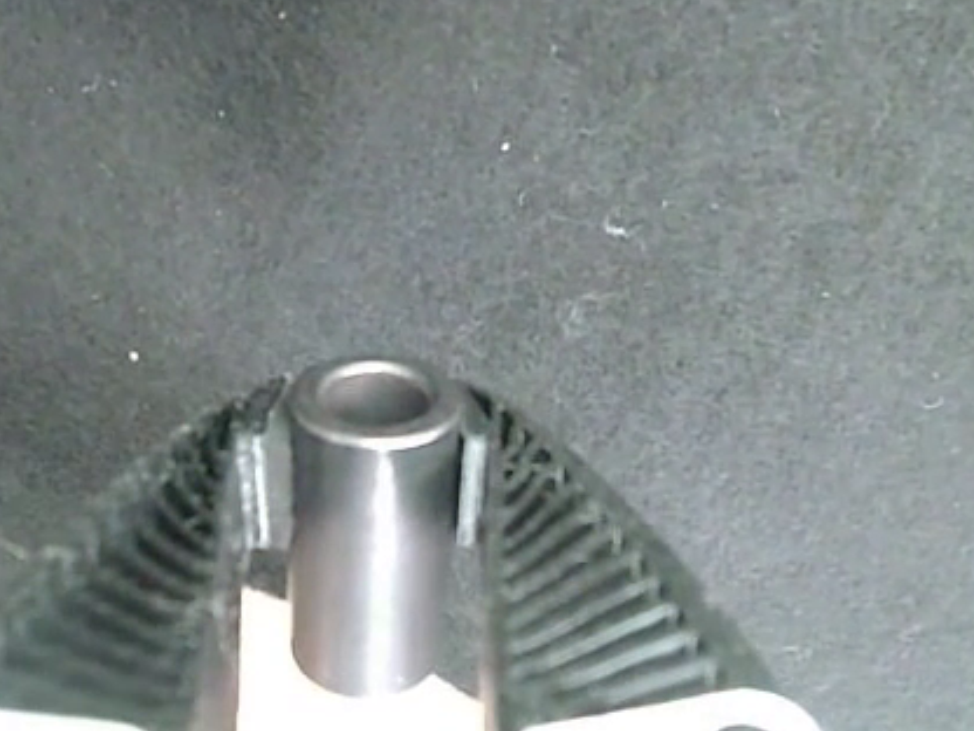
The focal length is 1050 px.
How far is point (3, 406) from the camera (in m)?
0.18
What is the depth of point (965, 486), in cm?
19.3
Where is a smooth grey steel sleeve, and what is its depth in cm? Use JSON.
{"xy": [403, 460], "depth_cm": 11.7}
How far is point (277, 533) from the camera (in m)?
0.12
